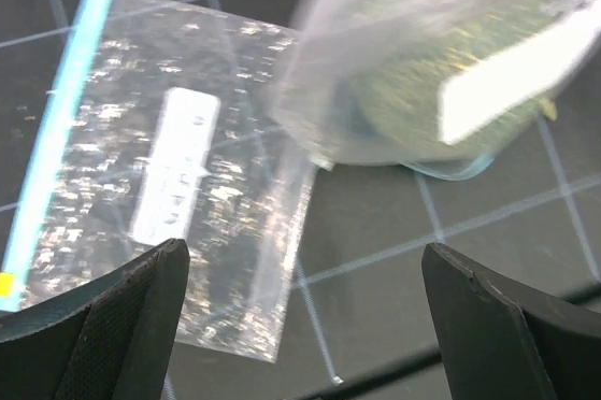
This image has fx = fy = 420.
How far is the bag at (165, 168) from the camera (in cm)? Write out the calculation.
Physical span ≈ 18.4 cm
Edge pixels: (36, 142), (309, 198)
Span in pixels = √((309 - 36)² + (198 - 142)²) = 279 px
Distance = focal length · physical span / span in pixels = 420 · 18.4 / 279 = 27.7 cm
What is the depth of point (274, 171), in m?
0.29
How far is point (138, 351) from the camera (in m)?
0.11
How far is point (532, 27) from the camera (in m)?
0.20
